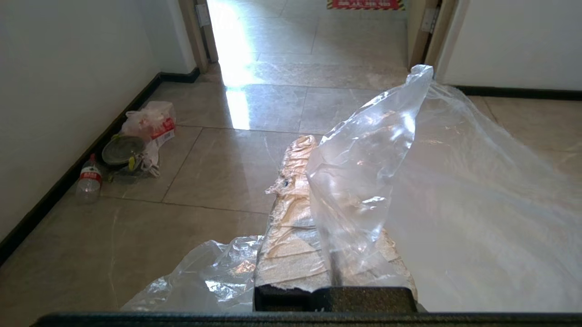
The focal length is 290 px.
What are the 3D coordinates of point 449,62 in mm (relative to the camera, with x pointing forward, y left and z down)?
(1288, -697, -452)

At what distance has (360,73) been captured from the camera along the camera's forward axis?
1.549m

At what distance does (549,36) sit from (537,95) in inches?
10.65

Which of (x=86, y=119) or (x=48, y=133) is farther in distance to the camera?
(x=86, y=119)

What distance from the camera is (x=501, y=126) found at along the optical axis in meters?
1.203

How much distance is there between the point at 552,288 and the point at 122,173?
4.389 feet

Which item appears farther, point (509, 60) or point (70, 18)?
point (509, 60)

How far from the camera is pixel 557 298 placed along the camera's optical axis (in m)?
0.724

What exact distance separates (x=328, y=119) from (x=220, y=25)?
1354mm

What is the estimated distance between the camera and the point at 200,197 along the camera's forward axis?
0.987 metres

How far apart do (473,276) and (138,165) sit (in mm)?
1109

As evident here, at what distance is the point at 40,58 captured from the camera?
2.980 ft

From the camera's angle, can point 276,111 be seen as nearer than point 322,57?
Yes

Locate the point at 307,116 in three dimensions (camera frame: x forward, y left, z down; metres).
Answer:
(1.290, -0.067, -0.213)

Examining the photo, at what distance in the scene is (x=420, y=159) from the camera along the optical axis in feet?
3.551

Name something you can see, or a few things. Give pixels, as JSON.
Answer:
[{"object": "clear plastic trash bag", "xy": [363, 159]}]

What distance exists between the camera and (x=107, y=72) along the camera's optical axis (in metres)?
1.175

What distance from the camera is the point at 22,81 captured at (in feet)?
2.829
